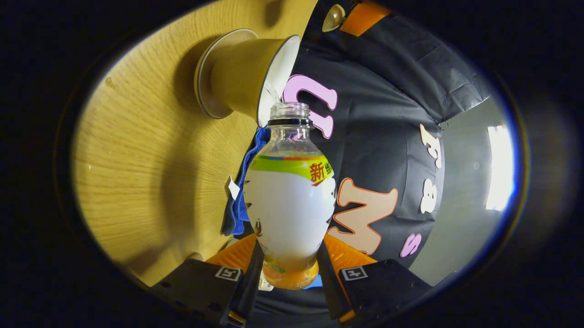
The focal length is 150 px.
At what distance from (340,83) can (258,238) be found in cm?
70.0

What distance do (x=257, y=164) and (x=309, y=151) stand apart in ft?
0.107

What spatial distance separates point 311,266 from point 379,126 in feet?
2.105

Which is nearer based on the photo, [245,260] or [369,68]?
[245,260]

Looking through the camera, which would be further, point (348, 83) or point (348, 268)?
point (348, 83)

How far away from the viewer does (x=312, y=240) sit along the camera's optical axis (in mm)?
90

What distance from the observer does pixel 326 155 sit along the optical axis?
56.1cm

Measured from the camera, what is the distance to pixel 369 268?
0.061 m

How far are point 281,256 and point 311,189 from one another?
66 millimetres

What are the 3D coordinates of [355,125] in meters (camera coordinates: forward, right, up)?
(0.543, 0.256, 0.195)

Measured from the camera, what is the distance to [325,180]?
0.087 metres

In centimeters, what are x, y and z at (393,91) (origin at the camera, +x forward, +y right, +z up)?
(50.8, 50.2, 43.2)

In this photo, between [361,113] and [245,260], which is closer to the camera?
[245,260]

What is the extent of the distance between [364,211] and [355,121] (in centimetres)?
43.0

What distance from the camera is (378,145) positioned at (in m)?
0.552

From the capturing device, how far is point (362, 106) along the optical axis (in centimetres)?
53.0

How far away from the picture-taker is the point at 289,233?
0.276 feet

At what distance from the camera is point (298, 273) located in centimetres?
9.6

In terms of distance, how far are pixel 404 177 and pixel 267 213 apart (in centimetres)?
72.9

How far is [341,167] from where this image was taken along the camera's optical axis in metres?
0.564

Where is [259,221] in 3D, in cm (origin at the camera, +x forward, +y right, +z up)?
(8.7, -2.2, -3.9)
